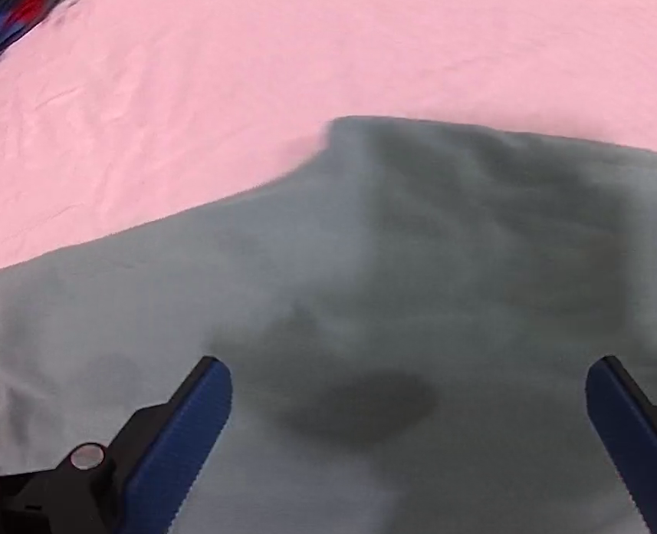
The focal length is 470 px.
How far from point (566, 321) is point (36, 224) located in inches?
10.30

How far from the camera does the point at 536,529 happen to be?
13.2 centimetres

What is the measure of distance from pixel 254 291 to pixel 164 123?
108 millimetres

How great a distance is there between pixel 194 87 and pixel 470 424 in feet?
0.662

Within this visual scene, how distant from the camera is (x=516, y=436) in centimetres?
14.4

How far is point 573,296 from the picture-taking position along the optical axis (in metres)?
0.153

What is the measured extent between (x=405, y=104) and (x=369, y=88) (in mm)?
19

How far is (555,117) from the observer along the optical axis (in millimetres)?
180

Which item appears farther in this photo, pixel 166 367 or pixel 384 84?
pixel 384 84

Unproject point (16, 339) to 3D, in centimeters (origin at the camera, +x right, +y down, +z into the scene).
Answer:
(-15.7, 3.8, 19.7)

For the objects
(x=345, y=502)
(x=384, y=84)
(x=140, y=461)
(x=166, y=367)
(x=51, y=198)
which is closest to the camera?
(x=140, y=461)

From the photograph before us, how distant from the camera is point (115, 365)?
182 mm

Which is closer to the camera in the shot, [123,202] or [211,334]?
[211,334]

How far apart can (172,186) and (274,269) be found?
7.2 cm

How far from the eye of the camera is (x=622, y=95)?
0.176 metres

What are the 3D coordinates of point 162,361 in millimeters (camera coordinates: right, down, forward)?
(-67, 38, 179)

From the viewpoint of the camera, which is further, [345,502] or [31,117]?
[31,117]

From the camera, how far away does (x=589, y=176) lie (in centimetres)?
16.5

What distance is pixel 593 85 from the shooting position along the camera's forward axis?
0.180m

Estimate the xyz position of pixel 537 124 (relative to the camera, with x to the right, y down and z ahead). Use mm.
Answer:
(88, -60, 181)

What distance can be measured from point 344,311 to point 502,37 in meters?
0.150

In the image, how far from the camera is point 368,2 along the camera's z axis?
220 millimetres

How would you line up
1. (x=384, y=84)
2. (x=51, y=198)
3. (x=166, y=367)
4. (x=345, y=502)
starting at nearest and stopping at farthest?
(x=345, y=502) < (x=166, y=367) < (x=384, y=84) < (x=51, y=198)
